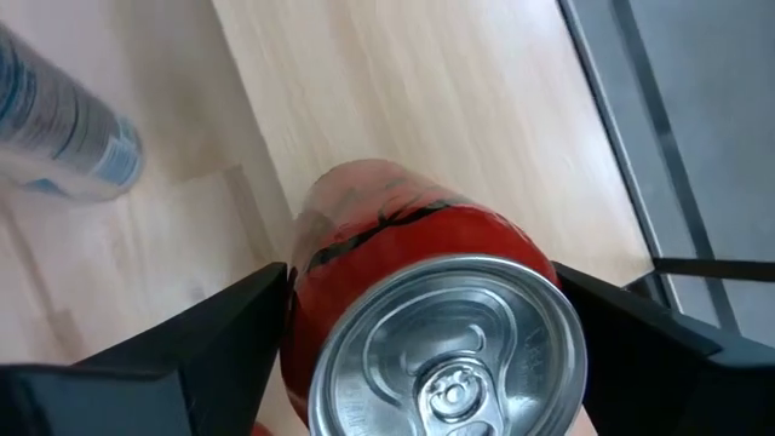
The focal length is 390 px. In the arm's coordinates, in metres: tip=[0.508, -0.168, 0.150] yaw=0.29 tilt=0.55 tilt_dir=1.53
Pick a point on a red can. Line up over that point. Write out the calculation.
Red can: pixel (423, 327)
Spot straight below the gripper: (423, 281)
Gap right in the picture ~ -0.011 m
Gap up in the picture ~ -0.008 m
Picture right, in the arm's axes = (cos(yaw), sin(yaw)) = (cos(0.29), sin(0.29)) = (0.958, 0.286)
Picture up, in the arm's axes = (-sin(yaw), cos(yaw)) = (-0.286, 0.958)
Move = gap right * picture right + gap up * picture up = -0.011 * (0.958, 0.286) + (-0.008) * (-0.286, 0.958) = (-0.008, -0.011) m
New position = tip + move = (0.508, -0.168) + (-0.008, -0.011) = (0.500, -0.179) m
Length of the move = sqrt((-0.008)**2 + (-0.011)**2) = 0.014 m
Already lined up (within 0.02 m)? 0.014 < 0.02, so yes
